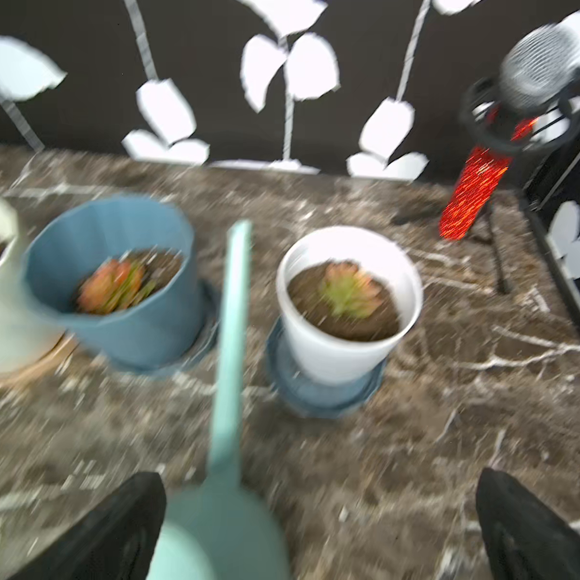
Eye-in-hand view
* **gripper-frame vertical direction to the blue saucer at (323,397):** down
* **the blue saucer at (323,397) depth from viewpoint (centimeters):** 36
